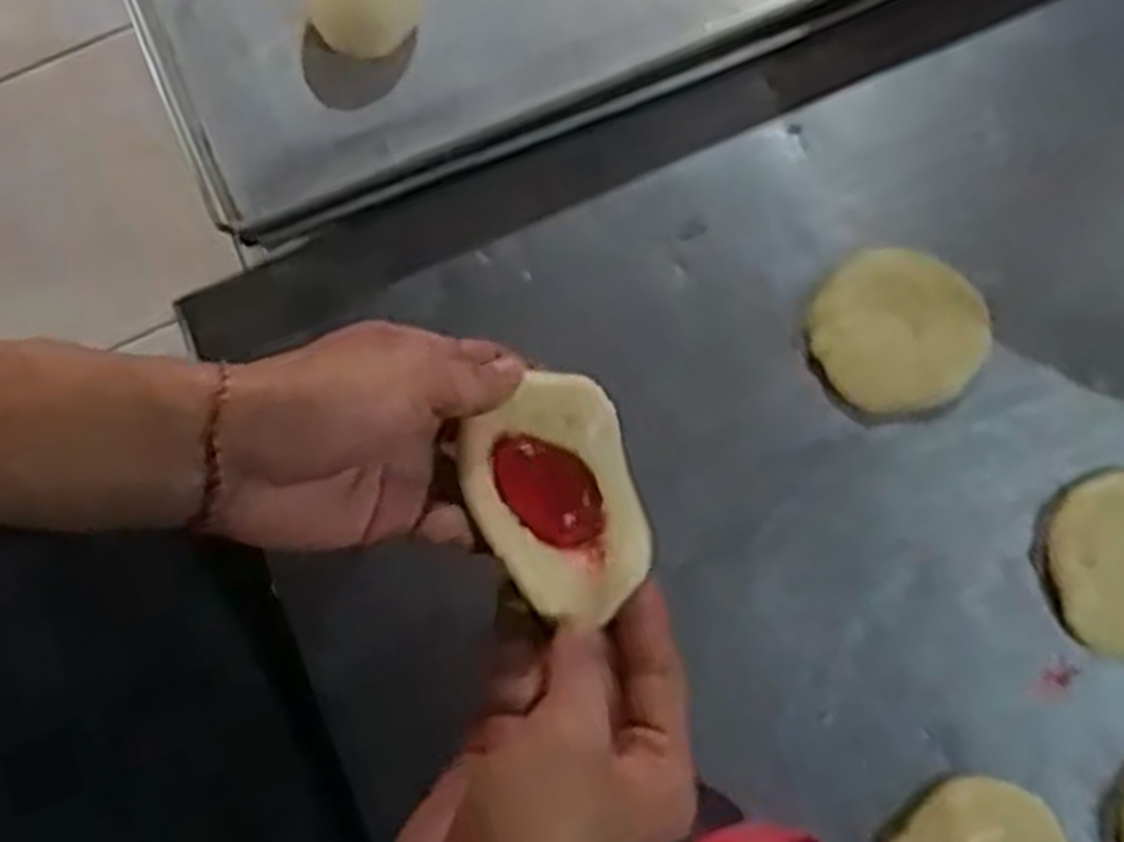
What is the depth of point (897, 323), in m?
0.53
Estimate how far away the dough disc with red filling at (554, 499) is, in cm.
43.8
